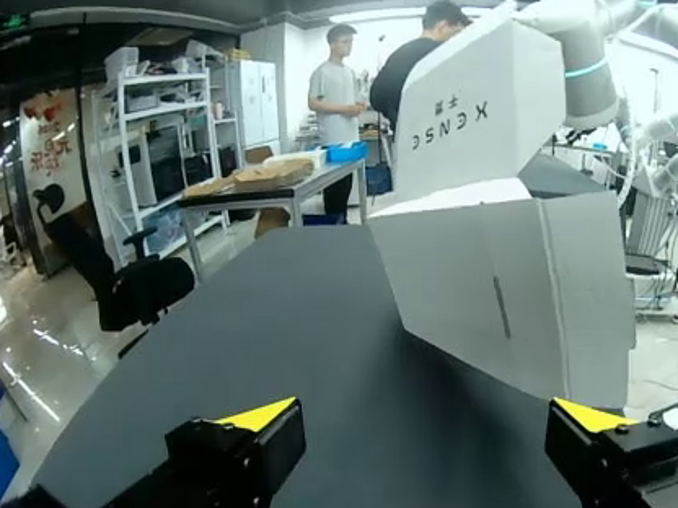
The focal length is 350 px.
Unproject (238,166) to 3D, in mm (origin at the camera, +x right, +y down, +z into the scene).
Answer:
(-1165, -980, 3701)

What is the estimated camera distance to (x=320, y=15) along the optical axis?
392.5cm

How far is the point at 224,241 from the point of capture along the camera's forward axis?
325.1 cm

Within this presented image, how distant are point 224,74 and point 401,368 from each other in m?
3.923

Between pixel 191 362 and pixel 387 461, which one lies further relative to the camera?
pixel 191 362

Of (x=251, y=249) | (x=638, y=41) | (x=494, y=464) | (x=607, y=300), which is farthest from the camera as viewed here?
(x=638, y=41)

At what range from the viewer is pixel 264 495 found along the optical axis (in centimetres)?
7.9

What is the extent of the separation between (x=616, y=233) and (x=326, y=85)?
95.65 inches

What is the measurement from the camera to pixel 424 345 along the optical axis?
415 millimetres

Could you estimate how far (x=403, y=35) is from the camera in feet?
12.258

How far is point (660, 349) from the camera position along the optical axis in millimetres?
1094

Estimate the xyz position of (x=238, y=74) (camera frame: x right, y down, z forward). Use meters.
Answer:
(-1.214, -1.973, 3.337)

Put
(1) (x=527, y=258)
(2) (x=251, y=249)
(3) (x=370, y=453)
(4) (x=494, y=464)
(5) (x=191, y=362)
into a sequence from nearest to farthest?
(1) (x=527, y=258)
(4) (x=494, y=464)
(3) (x=370, y=453)
(5) (x=191, y=362)
(2) (x=251, y=249)

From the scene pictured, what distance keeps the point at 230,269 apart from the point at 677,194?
2.070 meters

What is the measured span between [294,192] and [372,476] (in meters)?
1.315

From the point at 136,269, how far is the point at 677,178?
261.8 centimetres

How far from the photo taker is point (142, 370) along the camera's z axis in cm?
44.6

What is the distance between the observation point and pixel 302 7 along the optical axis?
377.7 cm

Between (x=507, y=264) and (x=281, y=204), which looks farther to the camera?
(x=281, y=204)

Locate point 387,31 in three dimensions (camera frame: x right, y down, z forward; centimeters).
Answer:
(42.9, -291.1, 378.1)

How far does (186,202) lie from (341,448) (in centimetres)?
166.5

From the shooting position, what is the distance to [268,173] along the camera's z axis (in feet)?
5.267

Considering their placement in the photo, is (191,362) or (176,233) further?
(176,233)
